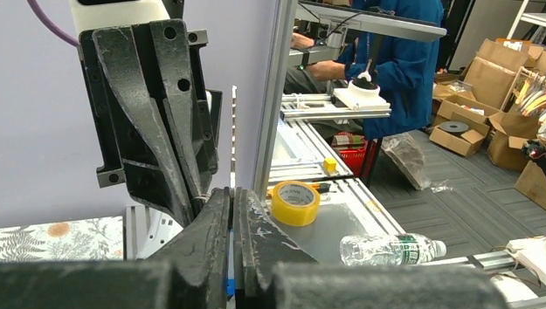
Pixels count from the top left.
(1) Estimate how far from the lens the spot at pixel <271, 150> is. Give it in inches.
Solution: 31.9 inches, roughly.
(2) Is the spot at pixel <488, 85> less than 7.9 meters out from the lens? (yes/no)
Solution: yes
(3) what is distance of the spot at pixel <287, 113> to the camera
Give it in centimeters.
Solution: Roughly 126.4 centimeters.
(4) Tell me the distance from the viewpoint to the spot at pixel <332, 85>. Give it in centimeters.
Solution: It's roughly 145.7 centimeters from the lens.
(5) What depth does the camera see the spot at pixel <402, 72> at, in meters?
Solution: Depth: 1.337 meters.
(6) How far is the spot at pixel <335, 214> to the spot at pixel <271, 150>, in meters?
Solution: That's roughly 0.216 meters.
